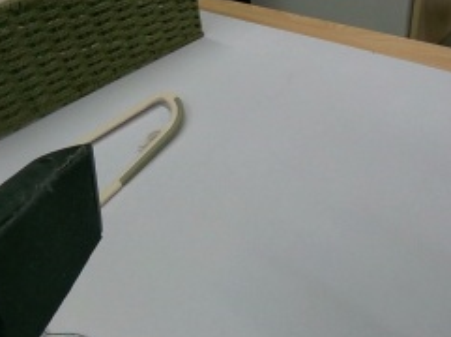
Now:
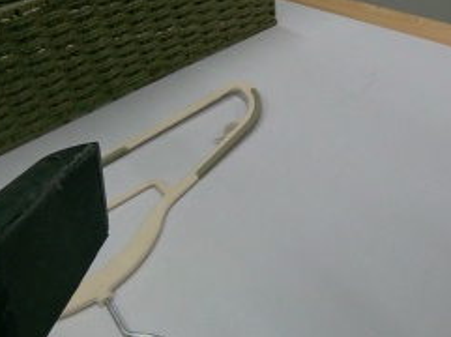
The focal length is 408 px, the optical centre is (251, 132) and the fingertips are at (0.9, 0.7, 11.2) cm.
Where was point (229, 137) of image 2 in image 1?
[152, 144]
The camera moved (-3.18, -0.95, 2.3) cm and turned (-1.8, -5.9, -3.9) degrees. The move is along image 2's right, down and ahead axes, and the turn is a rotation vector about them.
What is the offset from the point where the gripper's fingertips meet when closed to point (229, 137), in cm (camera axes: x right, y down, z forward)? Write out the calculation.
Match in image 1: (152, 144)
Lens distortion: small
Corrected for the turn = (152, 144) rotated by (1.8, 5.9, 3.9) degrees = (195, 126)
Shift in x = 195 - 229 = -34 px
Pixels from centre = 195 - 251 = -56 px
Depth = (focal length × move right - pixels from centre × move ahead) / shift = (408 × (-3.18) - (-56) × 2.3) / (-34) = (-1297.44 - (-128.8)) / (-34) = -1168.64 / (-34) = 34.4 cm
Right of the camera = (x - centre x) × depth / focal length = (229 - 251) × 34.4 / 408 = -1.9 cm
Down from the camera = (y - centre y) × depth / focal length = (137 - 132) × 34.4 / 408 = 0.4 cm
From the fingertips = (right, down, depth) - fingertips = (-1.9, 0.4, 34.4) - (0.9, 0.7, 11.2) = (-2.8, -0.3, 23.2) cm
Between the fingers? no
